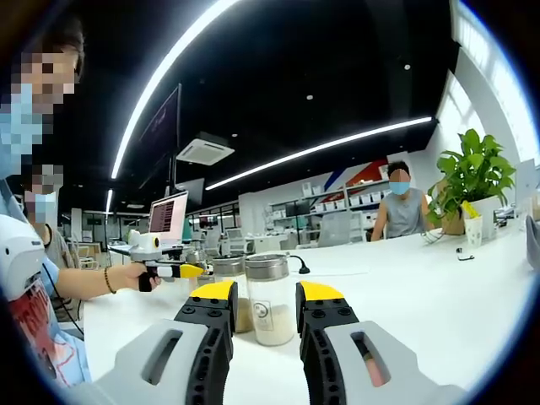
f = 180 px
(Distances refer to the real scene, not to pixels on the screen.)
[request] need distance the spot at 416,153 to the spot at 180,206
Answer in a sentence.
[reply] The spot at 416,153 and the spot at 180,206 sit about 5.74 metres from each other.
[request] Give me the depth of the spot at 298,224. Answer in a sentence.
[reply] In this image, the depth of the spot at 298,224 is roughly 4.16 metres.
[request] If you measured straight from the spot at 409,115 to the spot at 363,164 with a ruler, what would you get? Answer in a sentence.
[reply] The vector from the spot at 409,115 to the spot at 363,164 has a length of 2.31 metres.
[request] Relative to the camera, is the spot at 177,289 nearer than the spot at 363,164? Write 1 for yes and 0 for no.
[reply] 1
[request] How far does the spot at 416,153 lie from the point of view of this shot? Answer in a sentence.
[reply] The spot at 416,153 sits 3.71 metres from the camera.
